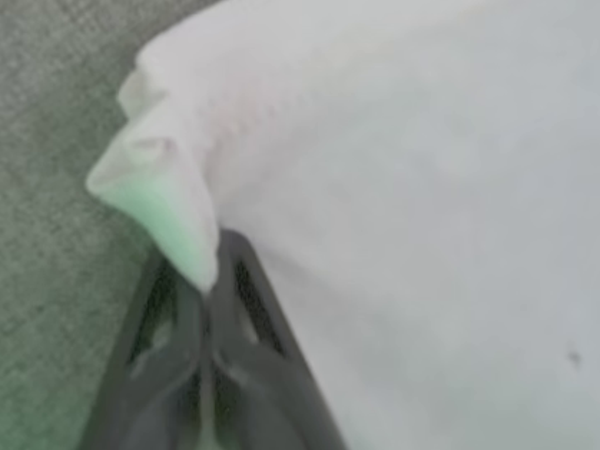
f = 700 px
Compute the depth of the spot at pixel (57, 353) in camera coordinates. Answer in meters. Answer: 0.104m
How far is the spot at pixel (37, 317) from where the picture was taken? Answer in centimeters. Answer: 10.3cm
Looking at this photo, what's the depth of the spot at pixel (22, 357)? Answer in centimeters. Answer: 10.3cm
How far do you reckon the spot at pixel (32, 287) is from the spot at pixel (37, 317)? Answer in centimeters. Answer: 0.5cm
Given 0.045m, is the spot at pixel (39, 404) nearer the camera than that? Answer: no
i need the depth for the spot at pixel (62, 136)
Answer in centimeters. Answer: 10.4cm
